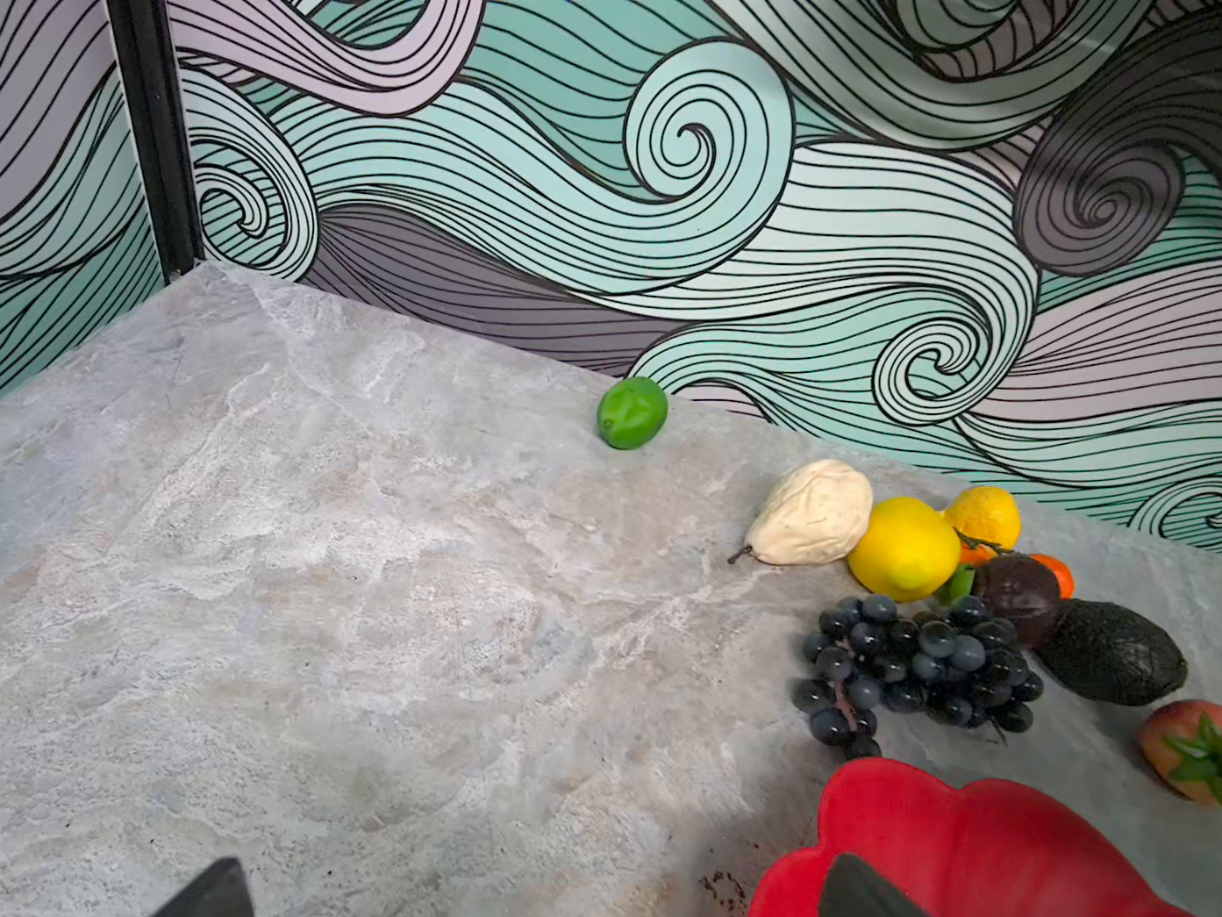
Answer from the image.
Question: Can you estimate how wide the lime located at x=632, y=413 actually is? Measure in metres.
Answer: Somewhere near 0.061m.

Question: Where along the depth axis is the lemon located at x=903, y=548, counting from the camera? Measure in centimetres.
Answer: Its depth is about 42.0cm.

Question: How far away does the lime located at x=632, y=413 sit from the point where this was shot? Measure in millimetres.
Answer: Looks like 477mm.

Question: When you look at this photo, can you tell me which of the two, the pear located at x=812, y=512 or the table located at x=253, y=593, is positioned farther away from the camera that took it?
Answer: The pear is more distant.

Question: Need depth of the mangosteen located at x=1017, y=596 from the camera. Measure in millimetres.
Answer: About 399mm from the camera.

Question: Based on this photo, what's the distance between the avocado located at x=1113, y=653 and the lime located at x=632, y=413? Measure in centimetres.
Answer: They're about 35.8cm apart.

